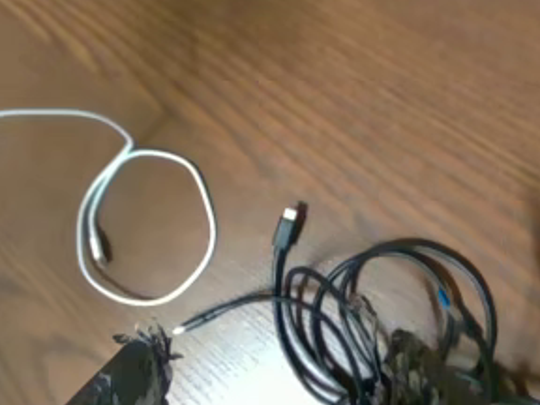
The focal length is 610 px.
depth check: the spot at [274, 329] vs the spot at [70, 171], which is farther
The spot at [70, 171]
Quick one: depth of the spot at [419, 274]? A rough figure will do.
~383 mm
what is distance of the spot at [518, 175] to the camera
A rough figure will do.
~365 mm
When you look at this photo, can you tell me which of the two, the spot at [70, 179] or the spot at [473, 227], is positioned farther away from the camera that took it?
The spot at [70, 179]
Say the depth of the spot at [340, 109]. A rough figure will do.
~408 mm
